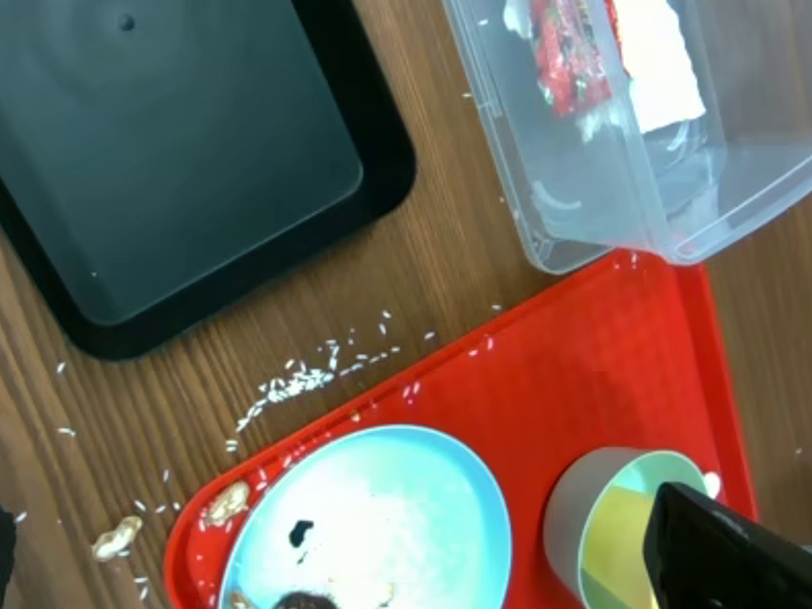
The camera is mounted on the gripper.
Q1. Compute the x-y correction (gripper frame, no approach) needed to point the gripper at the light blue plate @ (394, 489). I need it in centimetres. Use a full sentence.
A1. The sideways and vertical offset from the gripper's axis to the light blue plate @ (394, 489) is 3.9cm to the right and 20.6cm down.

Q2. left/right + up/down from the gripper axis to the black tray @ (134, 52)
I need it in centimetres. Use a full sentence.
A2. To center the black tray @ (134, 52) on the tool axis, the gripper moves 9.2cm to the left and 3.1cm up.

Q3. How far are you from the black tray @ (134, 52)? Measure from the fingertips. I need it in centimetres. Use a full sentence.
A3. From the end effector fingertips to the black tray @ (134, 52) it is 27.8cm.

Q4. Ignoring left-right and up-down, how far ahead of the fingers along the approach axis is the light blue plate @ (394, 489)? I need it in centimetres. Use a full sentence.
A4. The fingertips would draw level with the light blue plate after a forward move of 22.4cm.

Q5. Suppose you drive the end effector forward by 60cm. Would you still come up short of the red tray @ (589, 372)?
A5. no

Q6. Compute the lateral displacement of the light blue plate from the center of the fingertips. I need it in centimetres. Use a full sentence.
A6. The arm's lateral step to align the jaws with the light blue plate is 3.9cm to the right.

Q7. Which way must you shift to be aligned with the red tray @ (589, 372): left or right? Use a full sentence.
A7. Horizontally, the red tray @ (589, 372) is offset from the gripper to the right.

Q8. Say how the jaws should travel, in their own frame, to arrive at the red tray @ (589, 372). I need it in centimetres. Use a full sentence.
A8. The hand-frame displacement from the fingertips to the red tray @ (589, 372) is 17.7cm to the right, 18.1cm down and 30.7cm forward.

